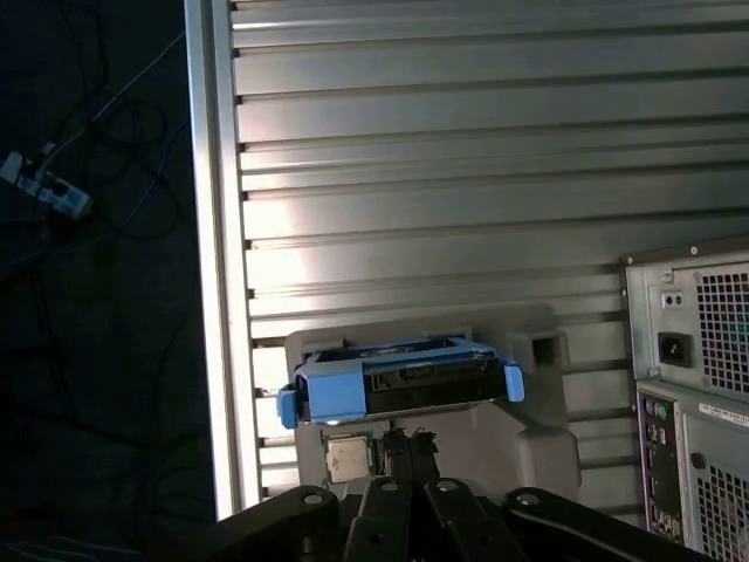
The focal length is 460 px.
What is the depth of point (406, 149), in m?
0.381
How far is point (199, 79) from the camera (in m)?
0.375
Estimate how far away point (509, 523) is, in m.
0.105
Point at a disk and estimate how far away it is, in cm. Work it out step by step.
Pixel: (398, 384)
Endpoints: (279, 392), (517, 363)
Apparent size = √((517 − 279)² + (392 − 363)²) = 240 px
True size ≈ 11.1 cm
Depth = focal length × true size / apparent size = 460 × 11.1 / 240 = 21.3 cm
